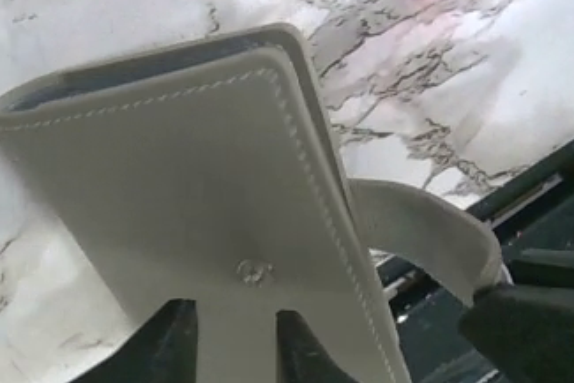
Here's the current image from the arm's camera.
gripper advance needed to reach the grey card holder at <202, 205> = 2 centimeters
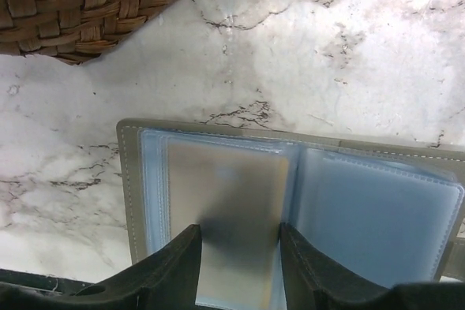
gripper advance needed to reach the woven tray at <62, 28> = 2 centimeters
